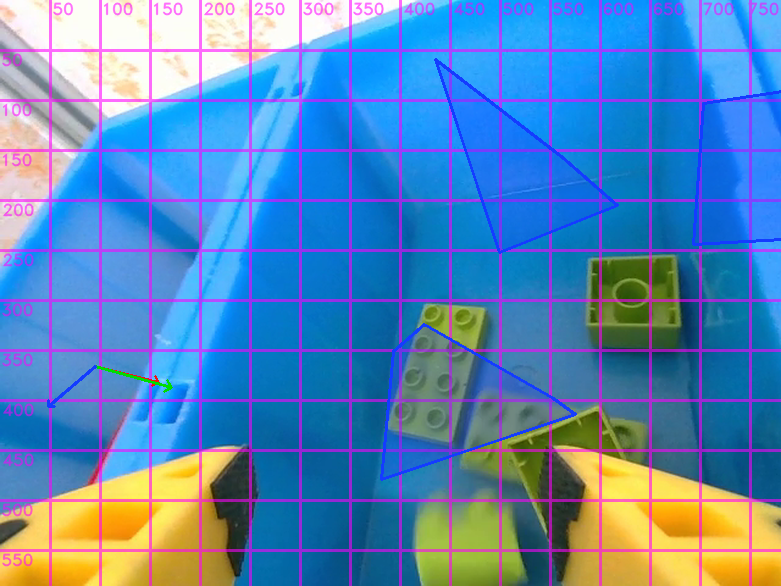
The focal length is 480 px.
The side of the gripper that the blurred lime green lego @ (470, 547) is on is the right.
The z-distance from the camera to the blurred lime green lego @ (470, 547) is 15cm.
